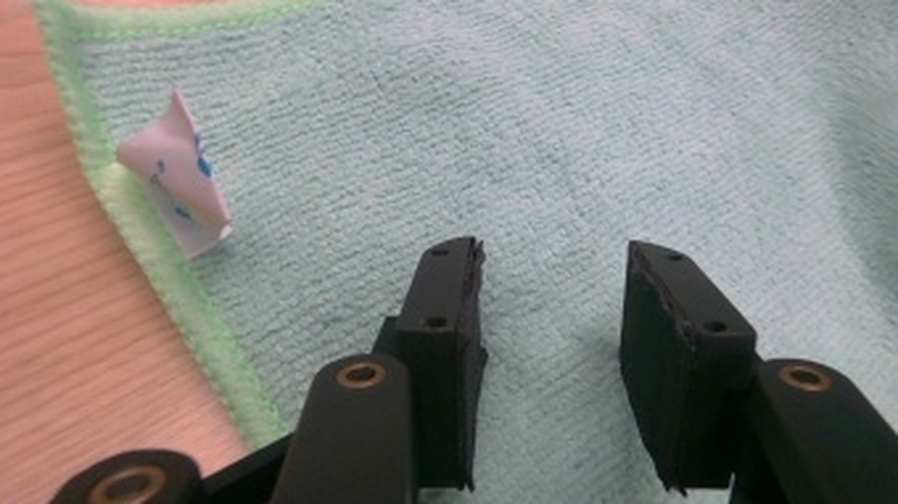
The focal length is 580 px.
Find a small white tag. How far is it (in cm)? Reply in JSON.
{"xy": [162, 159], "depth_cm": 9.0}
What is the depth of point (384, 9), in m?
0.133
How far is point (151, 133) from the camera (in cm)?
9.1
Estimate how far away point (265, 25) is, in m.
0.116
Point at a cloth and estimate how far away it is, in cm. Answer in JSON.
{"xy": [812, 133], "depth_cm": 16.6}
